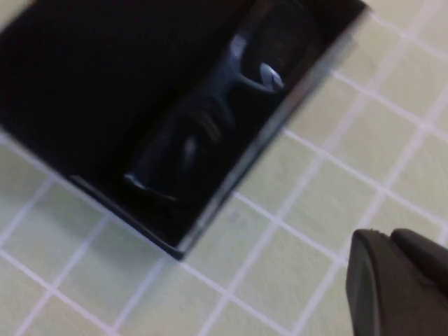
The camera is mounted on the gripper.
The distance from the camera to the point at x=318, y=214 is 23.3 cm.
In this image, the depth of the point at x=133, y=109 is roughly 21.1 cm.
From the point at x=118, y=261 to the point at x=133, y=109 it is 8.3 cm.
